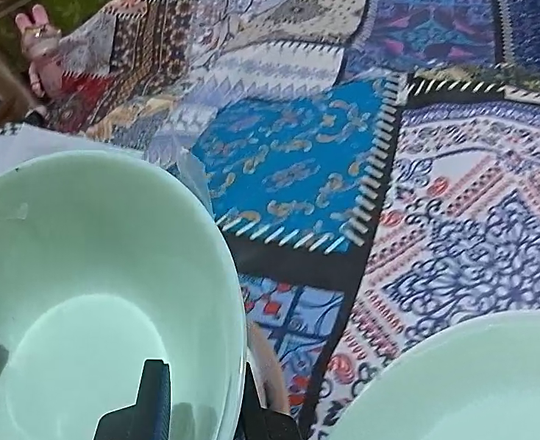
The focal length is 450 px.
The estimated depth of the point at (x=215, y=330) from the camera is five inches.
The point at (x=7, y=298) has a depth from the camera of six inches.
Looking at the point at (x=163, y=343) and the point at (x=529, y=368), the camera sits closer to the point at (x=163, y=343).
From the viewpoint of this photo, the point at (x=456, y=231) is ten inches away.
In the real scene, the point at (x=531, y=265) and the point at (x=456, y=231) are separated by two inches, point to point.
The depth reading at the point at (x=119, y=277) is six inches.
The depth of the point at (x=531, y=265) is eight inches.
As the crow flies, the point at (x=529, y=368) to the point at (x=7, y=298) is nine inches.
